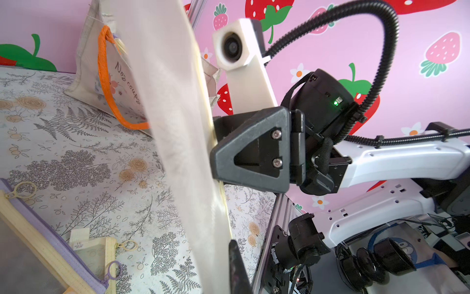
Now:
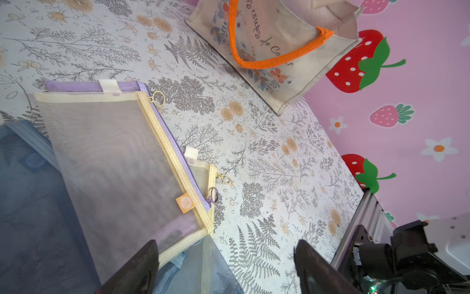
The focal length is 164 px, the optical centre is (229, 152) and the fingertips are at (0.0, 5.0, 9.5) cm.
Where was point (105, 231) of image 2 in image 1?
out of view
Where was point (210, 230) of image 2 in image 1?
out of view
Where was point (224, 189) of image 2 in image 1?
[129, 256]
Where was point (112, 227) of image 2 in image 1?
out of view
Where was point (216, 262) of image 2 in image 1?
out of view
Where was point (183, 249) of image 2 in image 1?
out of view
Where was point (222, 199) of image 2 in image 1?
[128, 268]
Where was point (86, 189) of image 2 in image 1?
out of view
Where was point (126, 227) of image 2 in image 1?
out of view
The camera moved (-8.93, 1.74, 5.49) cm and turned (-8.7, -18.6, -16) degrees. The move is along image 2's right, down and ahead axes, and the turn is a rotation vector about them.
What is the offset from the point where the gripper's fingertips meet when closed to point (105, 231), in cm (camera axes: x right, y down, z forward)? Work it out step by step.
Match in image 1: out of view, so can't triangulate
Depth by eye ≈ 17.5 cm
Right of the camera ≈ -13.2 cm
Down from the camera ≈ 7.9 cm
Offset = (right, down, depth) - fingertips = (-13.2, 7.9, 17.5) - (0.0, 5.0, 9.5) = (-13.2, 2.9, 8.0) cm
If I closed now, would that point be between the fingertips? no
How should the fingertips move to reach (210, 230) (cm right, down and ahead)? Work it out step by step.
Match in image 1: out of view, so can't triangulate
Depth by eye ≈ 21.2 cm
Right of the camera ≈ -2.4 cm
Down from the camera ≈ 9.4 cm
Offset = (right, down, depth) - fingertips = (-2.4, 9.4, 21.2) - (0.0, 5.0, 9.5) = (-2.4, 4.4, 11.7) cm
If I closed now, would that point be between the fingertips? no
